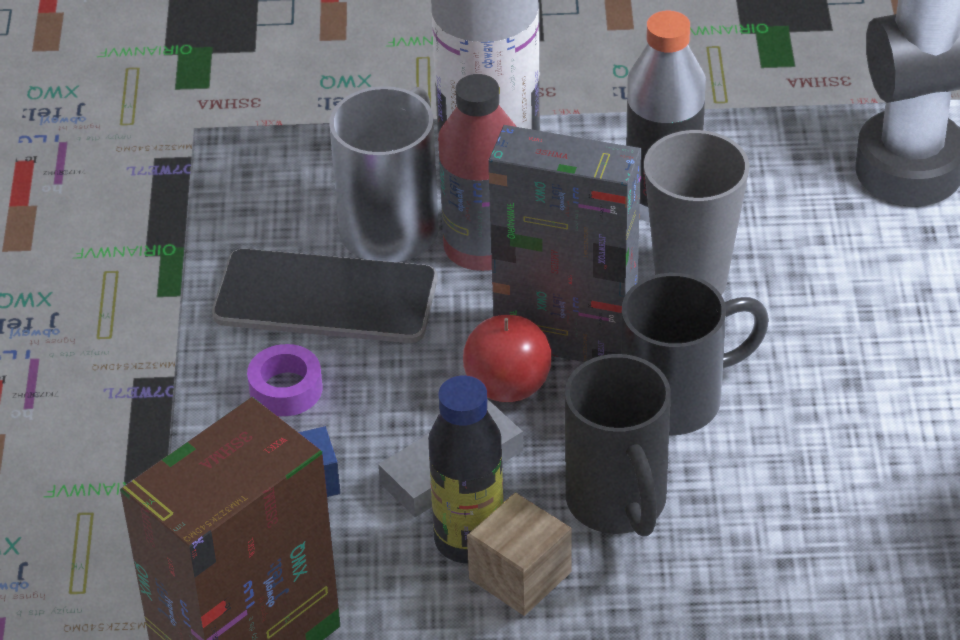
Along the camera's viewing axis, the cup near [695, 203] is 1.74m out.
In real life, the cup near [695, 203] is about 0.10m long.
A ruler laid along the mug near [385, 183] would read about 0.12m.
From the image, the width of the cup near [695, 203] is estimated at 0.06m.
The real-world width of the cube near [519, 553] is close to 0.07m.
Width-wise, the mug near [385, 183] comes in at 0.07m.
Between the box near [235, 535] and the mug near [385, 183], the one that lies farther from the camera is the mug.
